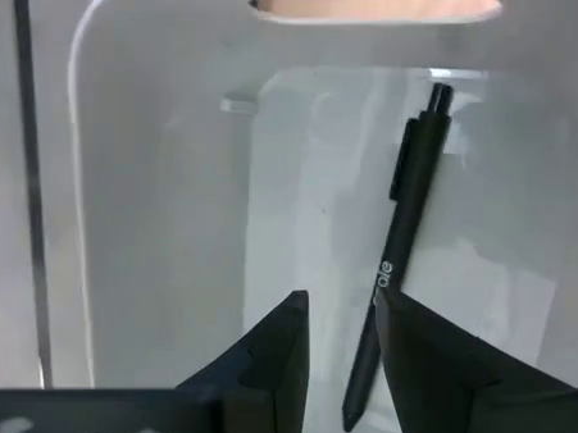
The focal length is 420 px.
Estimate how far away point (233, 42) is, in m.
0.132
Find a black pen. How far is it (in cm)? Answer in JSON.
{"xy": [424, 133], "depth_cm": 14.6}
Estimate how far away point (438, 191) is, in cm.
15.3
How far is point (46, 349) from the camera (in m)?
1.783
